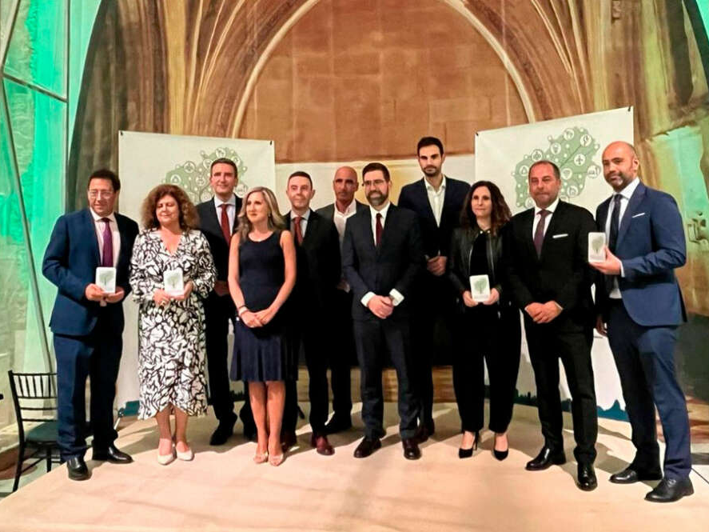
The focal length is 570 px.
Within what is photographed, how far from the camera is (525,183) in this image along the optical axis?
4887mm

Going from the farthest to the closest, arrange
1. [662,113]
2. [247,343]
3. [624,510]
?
1. [662,113]
2. [247,343]
3. [624,510]

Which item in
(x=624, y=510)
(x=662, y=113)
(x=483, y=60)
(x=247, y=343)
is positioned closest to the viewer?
(x=624, y=510)

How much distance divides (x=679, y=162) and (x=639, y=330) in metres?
1.97

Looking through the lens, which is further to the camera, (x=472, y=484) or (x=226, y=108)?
(x=226, y=108)

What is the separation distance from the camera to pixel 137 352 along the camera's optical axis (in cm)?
508

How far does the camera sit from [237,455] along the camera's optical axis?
12.5 feet

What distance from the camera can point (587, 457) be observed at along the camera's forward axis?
3.20 meters

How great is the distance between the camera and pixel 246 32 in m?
5.65

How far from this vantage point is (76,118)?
517 centimetres

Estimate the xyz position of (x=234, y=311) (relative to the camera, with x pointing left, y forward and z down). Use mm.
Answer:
(872, 4161, 331)

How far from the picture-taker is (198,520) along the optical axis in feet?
9.54

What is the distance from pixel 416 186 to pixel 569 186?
4.67 ft

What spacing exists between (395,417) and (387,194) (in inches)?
82.2

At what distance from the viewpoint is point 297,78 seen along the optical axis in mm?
5696

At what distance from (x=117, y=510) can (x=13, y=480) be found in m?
1.69

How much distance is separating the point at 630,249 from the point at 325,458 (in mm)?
2231

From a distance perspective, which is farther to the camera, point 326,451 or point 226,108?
point 226,108

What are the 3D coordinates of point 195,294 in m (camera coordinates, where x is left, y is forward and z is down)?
(1.03, 3.70, 0.19)

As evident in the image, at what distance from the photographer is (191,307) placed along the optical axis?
366 cm

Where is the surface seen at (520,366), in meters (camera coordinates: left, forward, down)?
(-1.48, 5.13, 0.89)

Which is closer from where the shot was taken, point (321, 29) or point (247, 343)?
point (247, 343)

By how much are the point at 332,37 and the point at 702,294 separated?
13.1 feet
